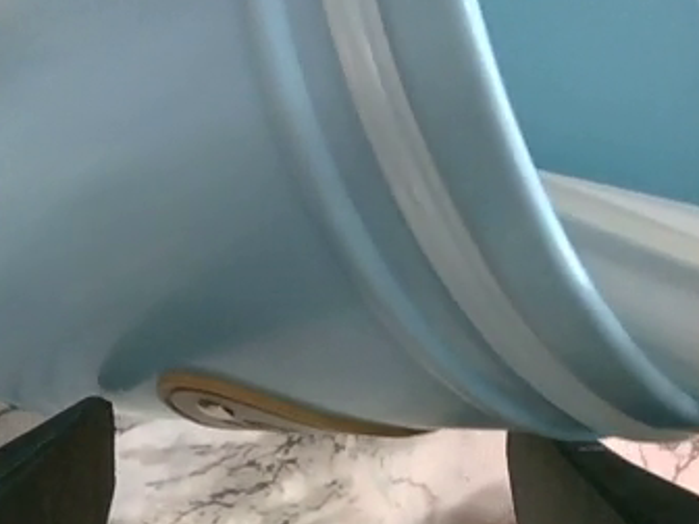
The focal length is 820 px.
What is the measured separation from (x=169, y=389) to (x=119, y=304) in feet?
0.07

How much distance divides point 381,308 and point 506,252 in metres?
0.01

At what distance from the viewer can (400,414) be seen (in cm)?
10.4

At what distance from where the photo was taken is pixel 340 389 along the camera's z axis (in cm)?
10.3

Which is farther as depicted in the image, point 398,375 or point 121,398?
point 121,398

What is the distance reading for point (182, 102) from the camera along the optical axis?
84 millimetres

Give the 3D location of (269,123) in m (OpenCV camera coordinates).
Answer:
(-0.007, -0.013, 0.076)

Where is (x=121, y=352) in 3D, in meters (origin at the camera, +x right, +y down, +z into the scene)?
(-0.035, 0.014, 0.124)

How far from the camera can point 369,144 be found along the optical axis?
7.0cm

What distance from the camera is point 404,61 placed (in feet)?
0.21

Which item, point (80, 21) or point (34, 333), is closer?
point (80, 21)

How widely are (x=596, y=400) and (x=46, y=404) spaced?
12.9 cm

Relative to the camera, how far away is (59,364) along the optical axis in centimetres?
14.3

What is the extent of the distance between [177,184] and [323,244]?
0.065 ft

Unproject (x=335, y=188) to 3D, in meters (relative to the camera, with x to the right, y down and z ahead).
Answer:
(-0.001, -0.007, 0.074)

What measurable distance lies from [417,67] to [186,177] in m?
0.03

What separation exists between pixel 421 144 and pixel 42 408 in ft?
0.45

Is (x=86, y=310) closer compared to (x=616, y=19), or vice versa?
(x=86, y=310)

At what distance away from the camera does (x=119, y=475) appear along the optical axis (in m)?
0.20

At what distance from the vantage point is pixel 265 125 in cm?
7.6

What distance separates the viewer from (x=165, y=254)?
0.318 ft

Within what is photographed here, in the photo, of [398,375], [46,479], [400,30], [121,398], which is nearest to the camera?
[400,30]

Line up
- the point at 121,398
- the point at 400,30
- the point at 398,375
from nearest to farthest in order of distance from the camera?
the point at 400,30, the point at 398,375, the point at 121,398
